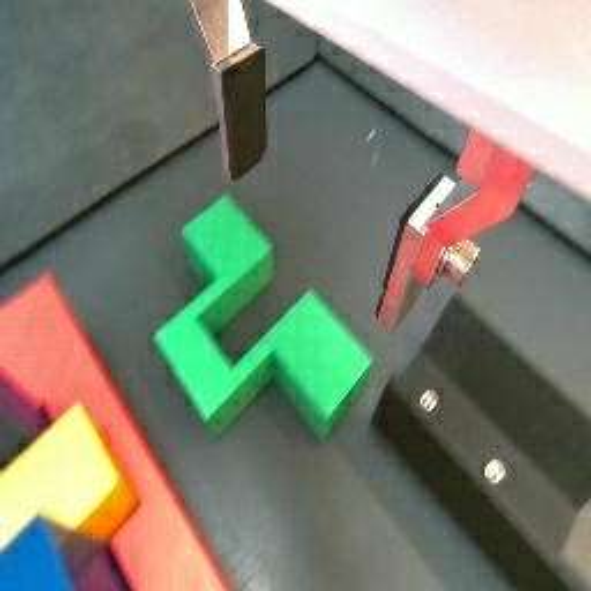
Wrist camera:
| point (488, 204) distance to camera (cm) | 10 |
| distance from camera to point (305, 458) (cm) | 24 |
| camera proximity point (278, 218) vs point (148, 379) | point (148, 379) |
| sensor-to-point (356, 109) distance (cm) | 42 |
| point (259, 144) observed depth (cm) | 18 |
| distance between point (488, 204) and point (278, 218) (cm) | 25 |
| distance from camera to point (298, 449) (cm) | 24 |
